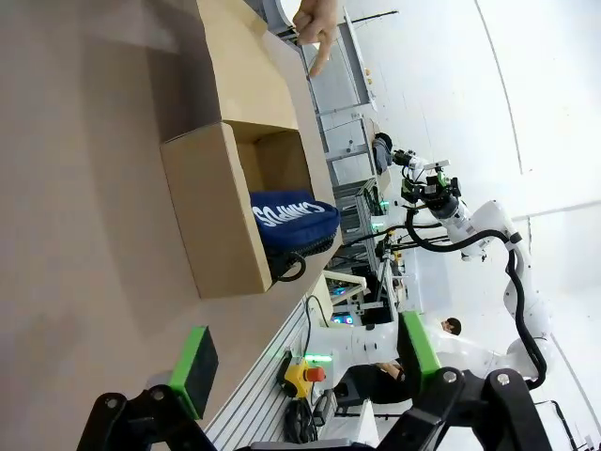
[request] what is distance of the point at column 468, row 242 to the camera
Reply in plain English.
[reply] The distance between the camera and the point at column 468, row 242 comes out to 0.825m.
[request] Seen from the camera, which is farther off, the point at column 266, row 354 or the point at column 198, row 373? Reply in plain English.
[reply] In this photo, of the point at column 266, row 354 and the point at column 198, row 373, the more distant one is the point at column 266, row 354.
[request] Which is further into the scene, the point at column 238, row 59 or the point at column 505, row 109? Reply in plain English.
[reply] For the point at column 238, row 59 versus the point at column 505, row 109, the deeper object is the point at column 505, row 109.
[request] Which is nearer in depth, the point at column 43, row 304 or the point at column 484, row 65? Reply in plain English.
[reply] Looking at the point at column 43, row 304 and the point at column 484, row 65, the camera sits closer to the point at column 43, row 304.
[request] How far apart are the point at column 484, row 65 and the point at column 468, row 242 in real space, point to point? Reply in plain English.
[reply] From the point at column 484, row 65 to the point at column 468, row 242 it is 3.624m.
[request] How far do you reckon the point at column 505, row 109 is from the point at column 43, row 304? Reply in plain English.
[reply] A straight line from the point at column 505, row 109 to the point at column 43, row 304 would be 4.341m long.
[request] I'm wondering how far the point at column 198, row 373 is from the point at column 266, row 354. Reply in plain English.
[reply] The estimated distance from the point at column 198, row 373 to the point at column 266, row 354 is 0.668m.
